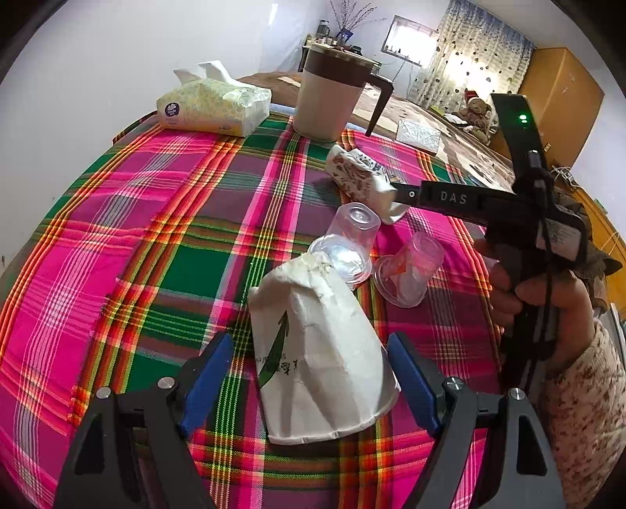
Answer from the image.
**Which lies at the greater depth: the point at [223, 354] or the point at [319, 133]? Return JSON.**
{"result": "point at [319, 133]"}

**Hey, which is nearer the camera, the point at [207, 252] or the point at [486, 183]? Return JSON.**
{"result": "point at [207, 252]"}

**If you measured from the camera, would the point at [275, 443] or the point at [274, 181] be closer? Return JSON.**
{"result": "point at [275, 443]"}

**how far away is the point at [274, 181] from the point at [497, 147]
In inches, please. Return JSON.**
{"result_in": 104.5}

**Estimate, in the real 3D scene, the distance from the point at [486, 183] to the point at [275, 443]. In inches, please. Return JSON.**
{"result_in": 37.9}

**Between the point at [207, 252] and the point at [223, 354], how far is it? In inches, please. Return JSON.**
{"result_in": 2.9}

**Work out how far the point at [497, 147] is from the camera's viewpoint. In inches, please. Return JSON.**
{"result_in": 64.0}

